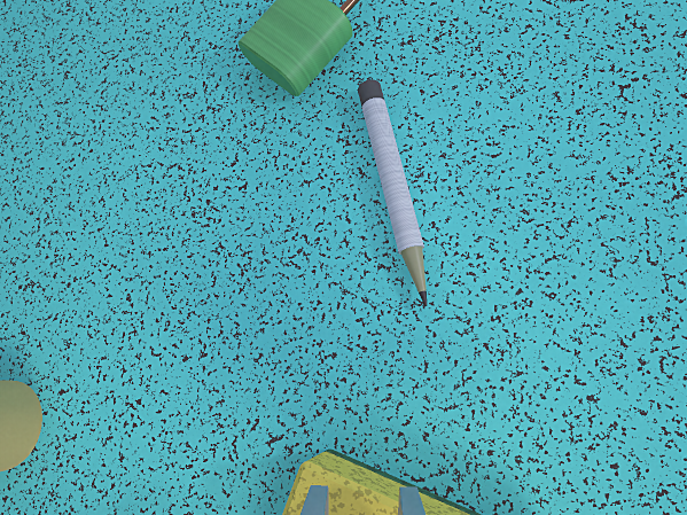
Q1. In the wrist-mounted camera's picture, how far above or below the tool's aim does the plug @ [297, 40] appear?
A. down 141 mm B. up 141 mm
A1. B

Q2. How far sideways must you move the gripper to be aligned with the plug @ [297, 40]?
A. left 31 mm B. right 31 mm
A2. A

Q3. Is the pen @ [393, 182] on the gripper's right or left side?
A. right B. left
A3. A

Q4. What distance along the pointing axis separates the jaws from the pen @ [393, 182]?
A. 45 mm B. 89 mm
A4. B

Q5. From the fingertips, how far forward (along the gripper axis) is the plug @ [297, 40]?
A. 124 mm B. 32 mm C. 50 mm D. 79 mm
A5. A

